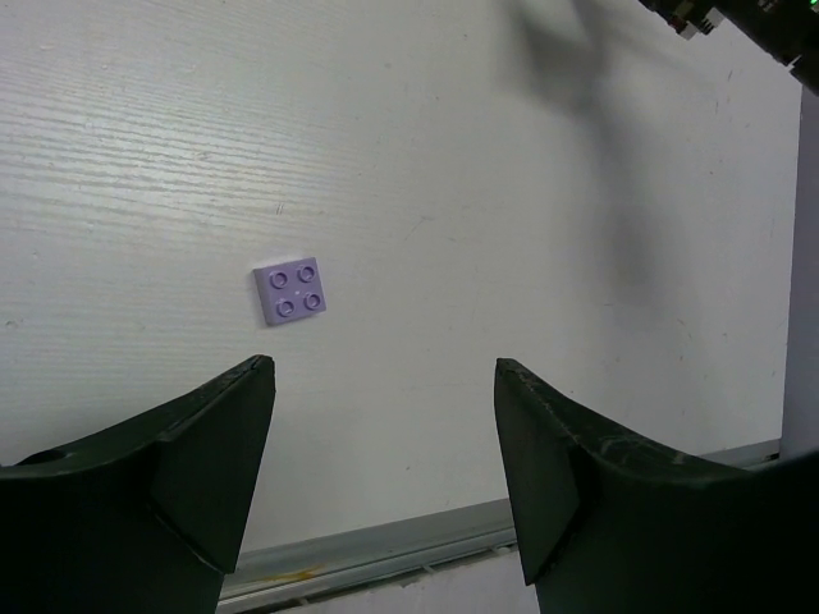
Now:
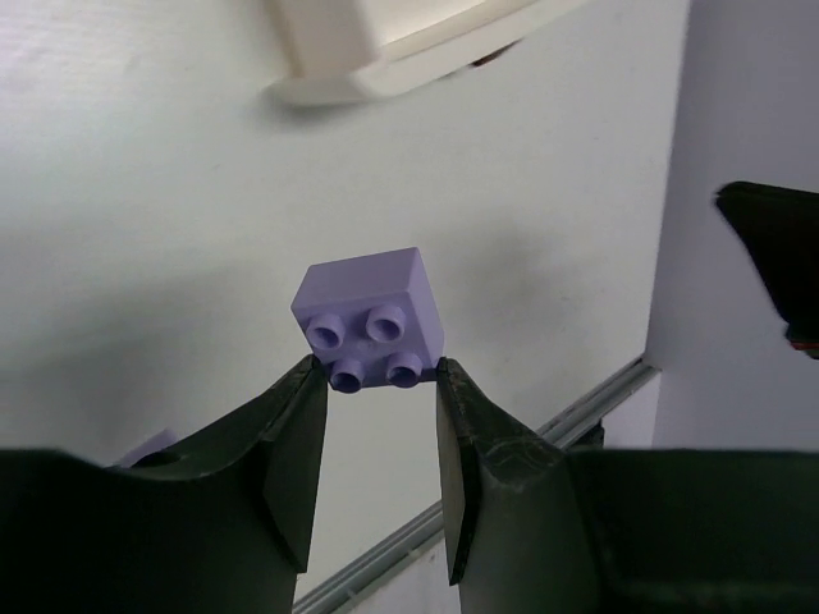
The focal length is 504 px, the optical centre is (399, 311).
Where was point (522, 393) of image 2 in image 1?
[634, 409]
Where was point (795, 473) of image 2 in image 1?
on the gripper
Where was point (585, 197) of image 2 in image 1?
[701, 226]
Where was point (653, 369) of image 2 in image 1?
hidden
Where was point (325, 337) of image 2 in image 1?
moved
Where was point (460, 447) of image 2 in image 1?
on the gripper
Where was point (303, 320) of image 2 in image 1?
moved
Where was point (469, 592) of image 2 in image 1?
on the gripper
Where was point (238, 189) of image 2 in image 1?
[400, 88]
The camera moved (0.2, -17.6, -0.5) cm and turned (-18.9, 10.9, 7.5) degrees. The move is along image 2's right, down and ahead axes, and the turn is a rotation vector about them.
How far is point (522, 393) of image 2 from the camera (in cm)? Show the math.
In image 1: (634, 409)
Lens distortion: small
Corrected for the turn = (634, 409) rotated by (18.9, -10.9, -7.5) degrees = (524, 217)
Shift in y = 217 − 393 = -176 px
Pixels from centre = 217 − 311 = -94 px
Depth = (focal length × move down − pixels from centre × move ahead) / shift = (504 × (-17.6) − (-94) × (-0.5)) / (-176) = (-8870.4 − 47) / (-176) = -8917.4 / (-176) = 50.7 cm
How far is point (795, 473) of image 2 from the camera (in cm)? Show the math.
In image 1: it moves with the camera, so can't triangulate
Depth by eye ≈ 3.2 cm
